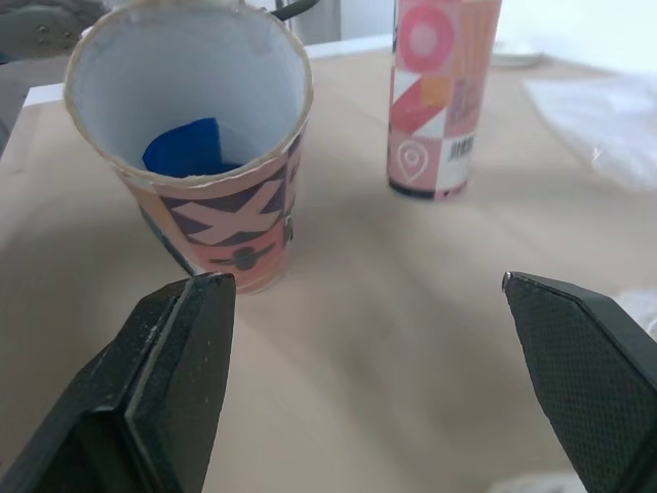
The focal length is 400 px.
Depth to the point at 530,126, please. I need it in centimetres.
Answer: 41.6
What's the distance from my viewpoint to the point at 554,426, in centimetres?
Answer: 7.9
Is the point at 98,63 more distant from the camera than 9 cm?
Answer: Yep
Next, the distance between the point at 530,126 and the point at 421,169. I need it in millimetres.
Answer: 199
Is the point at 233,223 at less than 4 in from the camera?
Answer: Nope
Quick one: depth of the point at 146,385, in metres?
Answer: 0.056
